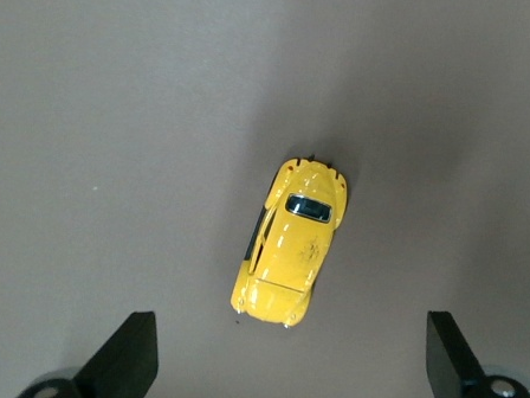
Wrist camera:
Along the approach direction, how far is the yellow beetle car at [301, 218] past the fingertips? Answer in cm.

9.1 centimeters

